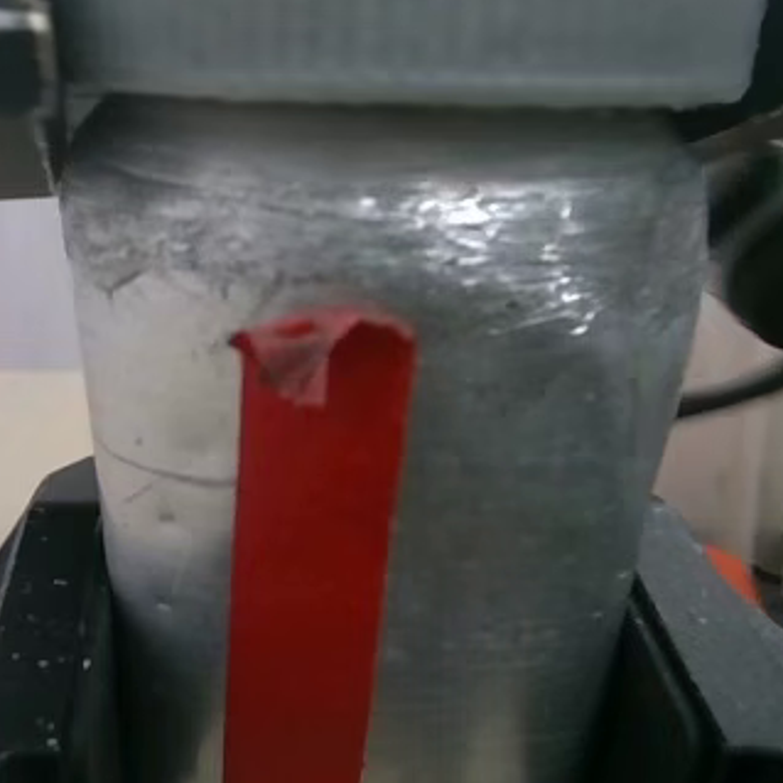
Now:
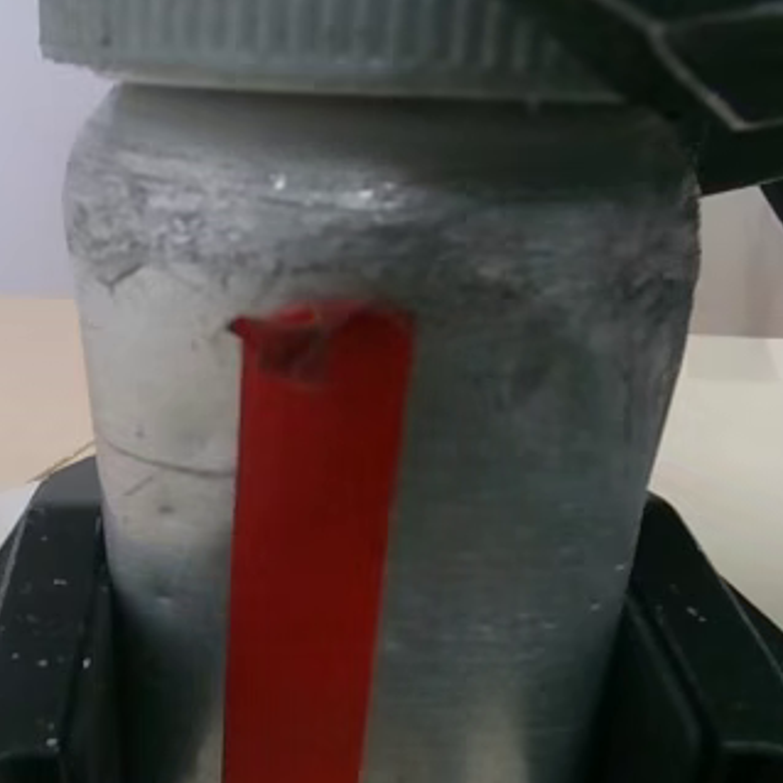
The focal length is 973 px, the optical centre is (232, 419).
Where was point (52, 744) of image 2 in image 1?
on the gripper
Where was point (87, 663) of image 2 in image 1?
on the gripper
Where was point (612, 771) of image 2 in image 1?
on the gripper
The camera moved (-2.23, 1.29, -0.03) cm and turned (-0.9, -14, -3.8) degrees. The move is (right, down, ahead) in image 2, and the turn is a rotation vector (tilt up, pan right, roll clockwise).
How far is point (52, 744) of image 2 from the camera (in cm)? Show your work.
Match in image 1: it moves with the camera, so can't triangulate
Depth by eye ≈ 5.8 cm
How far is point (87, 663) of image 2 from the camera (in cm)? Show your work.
Match in image 1: it moves with the camera, so can't triangulate
Depth by eye ≈ 6.4 cm
